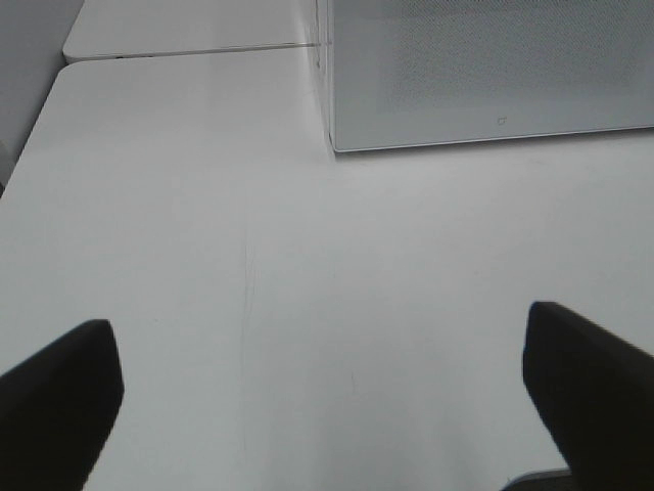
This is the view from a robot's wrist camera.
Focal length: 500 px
As seen in the photo, which lies farther from the camera: the spot at (650, 85) or the spot at (147, 84)?
[A] the spot at (650, 85)
[B] the spot at (147, 84)
[B]
As seen in the photo, which lies farther from the camera: the spot at (161, 362) or the spot at (174, 160)?
[A] the spot at (161, 362)
[B] the spot at (174, 160)
[B]
As seen in the photo, which lies farther from the camera: the spot at (651, 17) or the spot at (445, 456)?
[A] the spot at (651, 17)
[B] the spot at (445, 456)
[A]
I need to know if the spot at (612, 60) is closer than 20 centimeters to the camera.
[A] Yes
[B] No
[B]
Kindly provide the distance between the spot at (161, 362) and the spot at (612, 60).
[A] 48 centimeters
[B] 11 centimeters
[C] 23 centimeters
[A]
